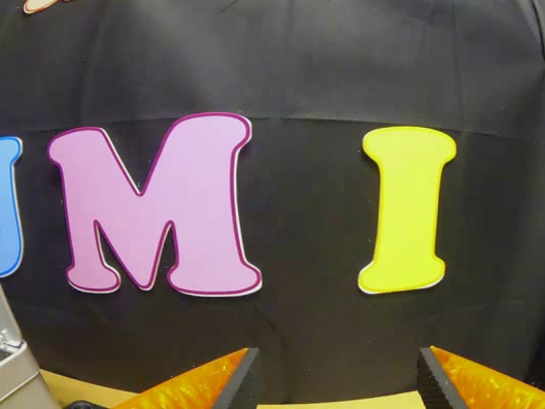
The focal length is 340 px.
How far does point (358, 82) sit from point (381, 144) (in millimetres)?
125

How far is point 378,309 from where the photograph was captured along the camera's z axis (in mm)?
539

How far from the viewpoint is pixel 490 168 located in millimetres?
523

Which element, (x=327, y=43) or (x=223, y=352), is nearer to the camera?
(x=327, y=43)

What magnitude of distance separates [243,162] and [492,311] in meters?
0.61

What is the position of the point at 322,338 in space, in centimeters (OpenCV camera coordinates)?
(8.3, 27.3, 54.4)

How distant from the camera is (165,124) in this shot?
48.6cm

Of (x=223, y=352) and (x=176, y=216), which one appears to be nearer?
(x=176, y=216)

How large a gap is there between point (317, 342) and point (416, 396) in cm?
30.7

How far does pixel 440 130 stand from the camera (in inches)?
20.05

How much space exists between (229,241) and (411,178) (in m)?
0.32

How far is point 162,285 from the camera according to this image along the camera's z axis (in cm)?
51.7

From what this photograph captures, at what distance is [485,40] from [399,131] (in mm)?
346

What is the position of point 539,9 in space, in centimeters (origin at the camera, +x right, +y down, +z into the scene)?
(66.8, -61.3, 50.9)

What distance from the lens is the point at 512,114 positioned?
0.52m

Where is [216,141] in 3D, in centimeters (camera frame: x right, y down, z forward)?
(-8.6, -10.7, 48.9)

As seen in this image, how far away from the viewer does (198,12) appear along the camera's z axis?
484 mm

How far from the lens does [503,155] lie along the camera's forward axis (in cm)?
52.2

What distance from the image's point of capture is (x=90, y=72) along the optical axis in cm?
47.7

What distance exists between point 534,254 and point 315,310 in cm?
49.5

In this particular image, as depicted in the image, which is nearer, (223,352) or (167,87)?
(167,87)
